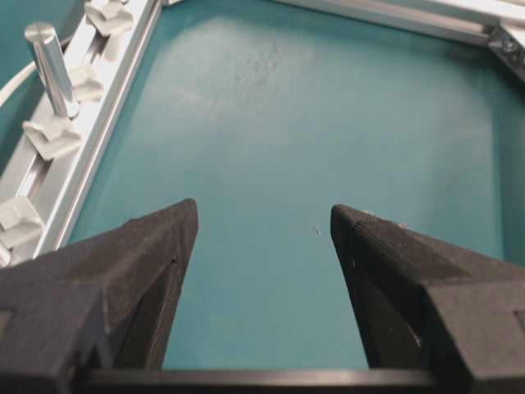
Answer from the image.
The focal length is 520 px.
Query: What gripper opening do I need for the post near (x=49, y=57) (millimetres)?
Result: Approximately 11 millimetres
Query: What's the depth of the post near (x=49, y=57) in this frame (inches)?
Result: Approximately 8.3 inches
